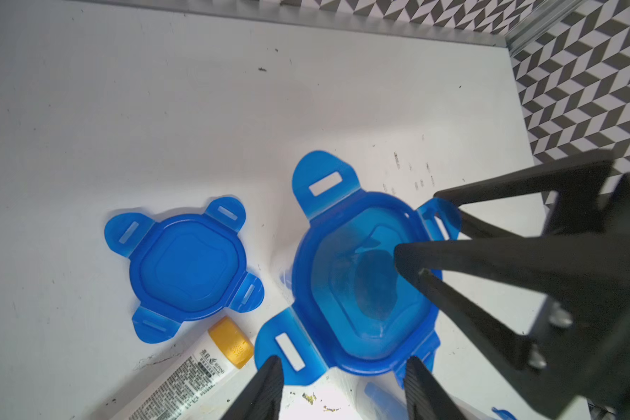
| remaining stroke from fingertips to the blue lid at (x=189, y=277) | 10.7 cm |
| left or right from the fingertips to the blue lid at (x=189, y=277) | Left |
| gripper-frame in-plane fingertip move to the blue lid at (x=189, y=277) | 12.7 cm left, 4.4 cm down |
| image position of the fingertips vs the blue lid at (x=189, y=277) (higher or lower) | Lower |
